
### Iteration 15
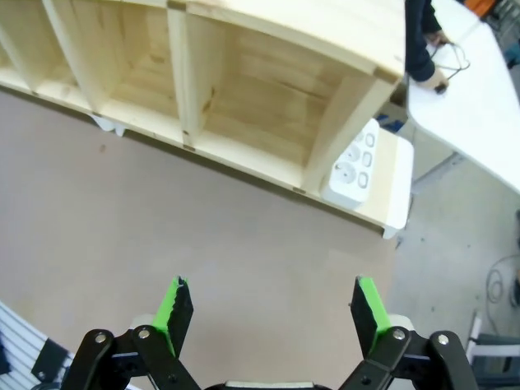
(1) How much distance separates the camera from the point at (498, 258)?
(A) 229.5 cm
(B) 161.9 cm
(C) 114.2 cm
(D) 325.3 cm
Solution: (B) 161.9 cm
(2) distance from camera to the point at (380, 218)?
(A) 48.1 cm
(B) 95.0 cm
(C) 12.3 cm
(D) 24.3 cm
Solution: (A) 48.1 cm
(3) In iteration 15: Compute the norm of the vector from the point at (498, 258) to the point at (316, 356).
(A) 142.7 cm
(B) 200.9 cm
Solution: (B) 200.9 cm
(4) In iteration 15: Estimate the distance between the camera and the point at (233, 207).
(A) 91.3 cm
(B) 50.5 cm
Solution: (B) 50.5 cm

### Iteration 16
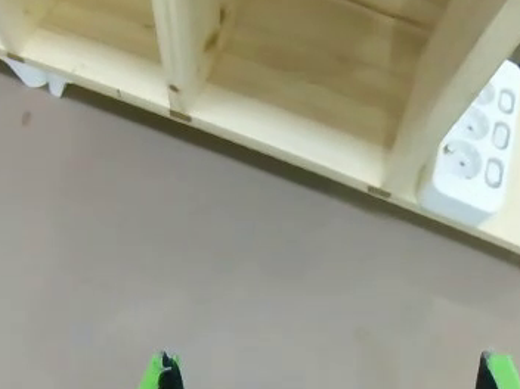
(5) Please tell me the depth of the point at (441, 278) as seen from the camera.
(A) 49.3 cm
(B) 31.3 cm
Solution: (A) 49.3 cm
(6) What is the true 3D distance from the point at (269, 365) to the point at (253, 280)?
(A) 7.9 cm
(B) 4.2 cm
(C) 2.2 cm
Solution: (A) 7.9 cm
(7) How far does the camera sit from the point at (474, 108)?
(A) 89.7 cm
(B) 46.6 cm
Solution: (B) 46.6 cm

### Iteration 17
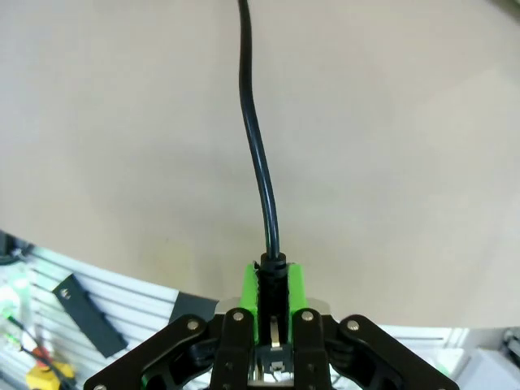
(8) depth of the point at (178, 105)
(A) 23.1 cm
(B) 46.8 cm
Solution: (A) 23.1 cm
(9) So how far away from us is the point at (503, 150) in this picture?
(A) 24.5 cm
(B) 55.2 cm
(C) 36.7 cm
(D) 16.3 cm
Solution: (A) 24.5 cm
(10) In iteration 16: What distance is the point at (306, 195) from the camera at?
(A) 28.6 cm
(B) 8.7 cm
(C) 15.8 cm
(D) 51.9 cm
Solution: (D) 51.9 cm

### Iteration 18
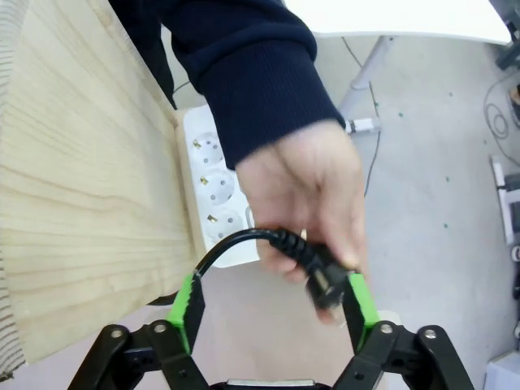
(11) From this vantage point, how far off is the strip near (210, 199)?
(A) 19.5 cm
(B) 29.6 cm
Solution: (B) 29.6 cm
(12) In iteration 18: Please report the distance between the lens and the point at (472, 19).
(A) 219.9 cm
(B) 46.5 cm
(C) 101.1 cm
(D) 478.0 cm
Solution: (B) 46.5 cm
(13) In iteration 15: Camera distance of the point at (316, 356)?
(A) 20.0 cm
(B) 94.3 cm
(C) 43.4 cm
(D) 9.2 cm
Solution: (C) 43.4 cm
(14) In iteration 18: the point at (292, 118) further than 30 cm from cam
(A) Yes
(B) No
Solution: (B) No
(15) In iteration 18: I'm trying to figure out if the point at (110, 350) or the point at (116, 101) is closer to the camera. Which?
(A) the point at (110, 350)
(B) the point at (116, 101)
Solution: (A) the point at (110, 350)
